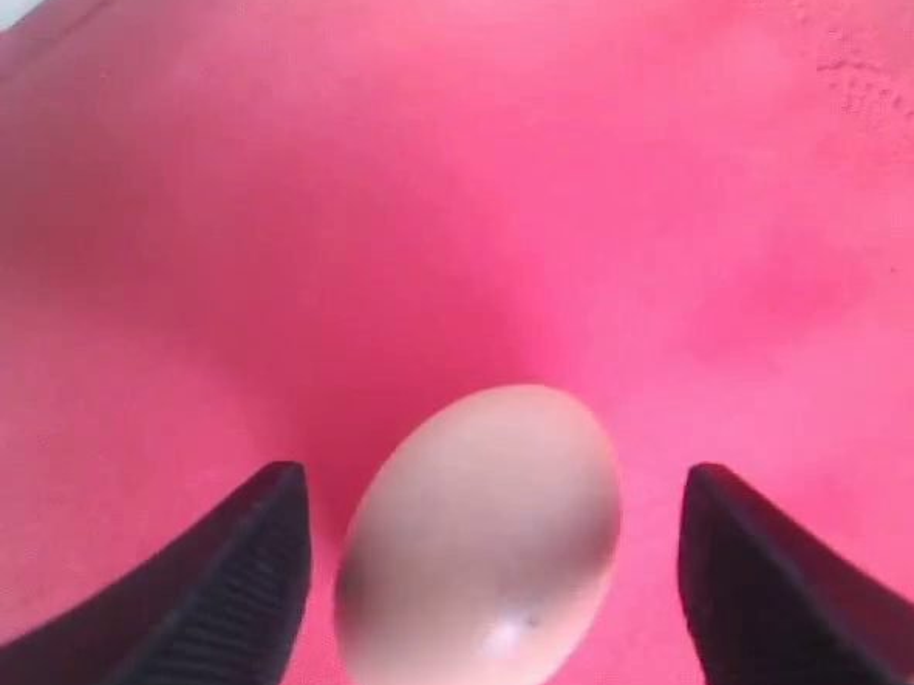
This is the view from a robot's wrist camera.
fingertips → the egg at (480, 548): 0.01 metres
